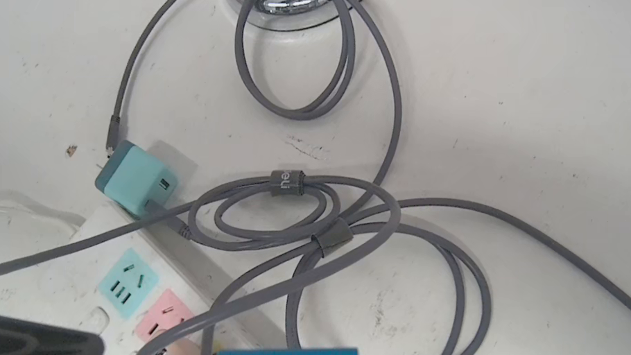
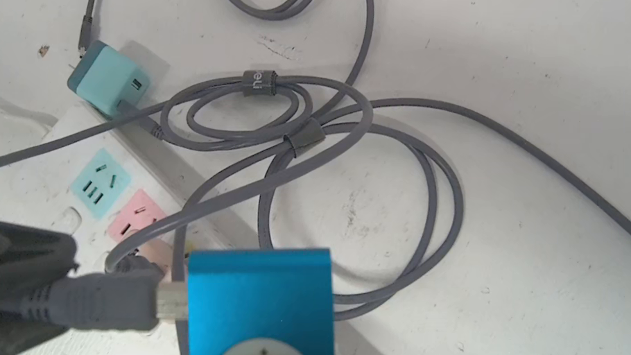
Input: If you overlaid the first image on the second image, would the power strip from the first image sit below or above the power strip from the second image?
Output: below
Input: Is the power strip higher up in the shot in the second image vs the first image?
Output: yes
